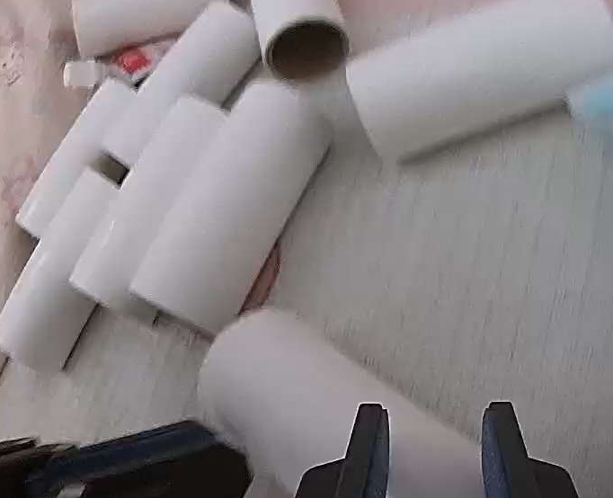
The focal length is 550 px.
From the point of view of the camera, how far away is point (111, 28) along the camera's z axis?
0.947 ft

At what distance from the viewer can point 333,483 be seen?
0.306ft

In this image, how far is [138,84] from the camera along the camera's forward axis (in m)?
0.284

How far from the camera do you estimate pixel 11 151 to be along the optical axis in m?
0.303

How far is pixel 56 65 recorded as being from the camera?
0.308 meters

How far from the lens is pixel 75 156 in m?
0.269

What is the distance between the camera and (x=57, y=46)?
30.8cm
